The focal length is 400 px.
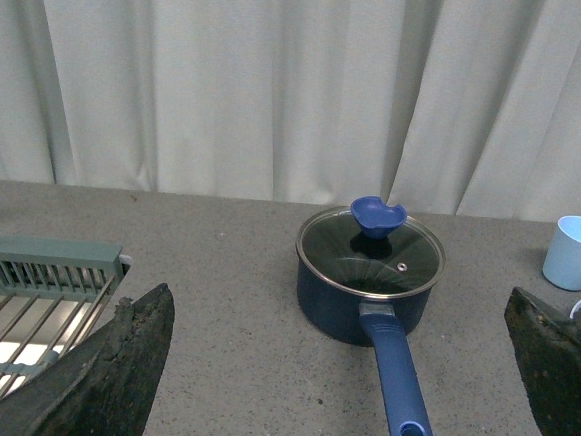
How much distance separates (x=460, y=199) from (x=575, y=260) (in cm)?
21.8

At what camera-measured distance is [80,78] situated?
61.5cm

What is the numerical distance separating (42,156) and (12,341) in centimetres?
33.8

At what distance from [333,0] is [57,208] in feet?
1.776

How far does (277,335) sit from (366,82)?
37.9 cm

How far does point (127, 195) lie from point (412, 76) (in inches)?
20.19

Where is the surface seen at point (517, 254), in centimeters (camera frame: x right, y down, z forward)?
(35.8, 5.8, 61.7)

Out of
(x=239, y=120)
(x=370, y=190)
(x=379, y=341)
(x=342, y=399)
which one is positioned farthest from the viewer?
(x=370, y=190)

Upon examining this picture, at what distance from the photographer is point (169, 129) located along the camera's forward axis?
661 millimetres

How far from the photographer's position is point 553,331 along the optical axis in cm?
7.9

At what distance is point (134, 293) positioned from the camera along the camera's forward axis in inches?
20.12

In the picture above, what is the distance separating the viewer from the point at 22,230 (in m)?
0.620

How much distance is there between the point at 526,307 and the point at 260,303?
16.98 inches

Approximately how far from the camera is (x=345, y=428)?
36.8 centimetres

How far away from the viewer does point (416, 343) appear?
457 millimetres

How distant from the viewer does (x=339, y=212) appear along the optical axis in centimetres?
51.3

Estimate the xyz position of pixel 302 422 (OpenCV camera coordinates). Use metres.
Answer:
(0.011, 0.194, 0.372)

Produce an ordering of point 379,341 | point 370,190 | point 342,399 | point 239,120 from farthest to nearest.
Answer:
1. point 370,190
2. point 239,120
3. point 342,399
4. point 379,341

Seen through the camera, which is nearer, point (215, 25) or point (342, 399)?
point (342, 399)

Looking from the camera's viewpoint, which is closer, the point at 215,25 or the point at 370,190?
the point at 215,25

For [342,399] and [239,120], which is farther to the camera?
[239,120]

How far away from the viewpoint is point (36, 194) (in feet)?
2.304

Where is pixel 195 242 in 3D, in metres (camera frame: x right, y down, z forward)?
(-0.142, 0.037, 0.603)
